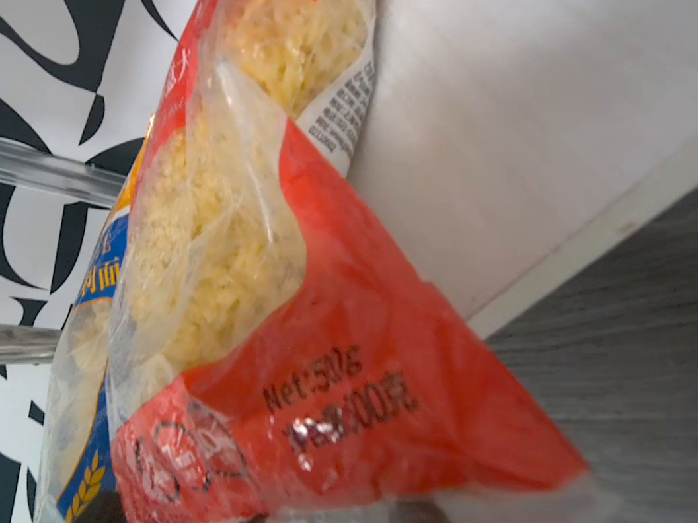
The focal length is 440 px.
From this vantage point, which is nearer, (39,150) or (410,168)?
(410,168)

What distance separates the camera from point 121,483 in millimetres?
88

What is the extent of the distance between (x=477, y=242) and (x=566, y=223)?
0.021 metres

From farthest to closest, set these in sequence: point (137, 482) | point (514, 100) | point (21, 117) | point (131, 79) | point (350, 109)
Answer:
point (21, 117) > point (131, 79) > point (350, 109) > point (514, 100) > point (137, 482)

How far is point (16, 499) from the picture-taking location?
0.409 metres

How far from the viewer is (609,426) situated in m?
0.154

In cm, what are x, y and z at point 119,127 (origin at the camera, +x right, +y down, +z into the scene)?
(-24.4, -13.3, 43.3)

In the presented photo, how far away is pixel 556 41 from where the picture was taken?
0.368ft

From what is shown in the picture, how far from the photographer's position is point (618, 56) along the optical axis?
102mm

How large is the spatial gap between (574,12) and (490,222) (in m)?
0.047

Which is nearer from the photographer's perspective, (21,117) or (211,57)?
(211,57)

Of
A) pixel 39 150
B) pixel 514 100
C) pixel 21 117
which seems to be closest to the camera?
pixel 514 100

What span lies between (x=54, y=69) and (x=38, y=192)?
0.183 m

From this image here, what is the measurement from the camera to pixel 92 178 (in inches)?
19.58

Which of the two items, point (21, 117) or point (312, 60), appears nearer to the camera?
point (312, 60)

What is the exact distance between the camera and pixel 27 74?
1.172 feet

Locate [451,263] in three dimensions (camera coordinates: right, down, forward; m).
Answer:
(0.026, 0.000, 0.126)

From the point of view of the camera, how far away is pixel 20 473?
415 millimetres

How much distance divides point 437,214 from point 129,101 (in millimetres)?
382

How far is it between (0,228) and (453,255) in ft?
1.738

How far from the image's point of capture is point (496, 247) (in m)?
0.117

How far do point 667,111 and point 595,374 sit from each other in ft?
0.293

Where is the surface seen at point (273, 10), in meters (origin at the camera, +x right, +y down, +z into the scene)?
(-0.022, -0.068, 0.126)
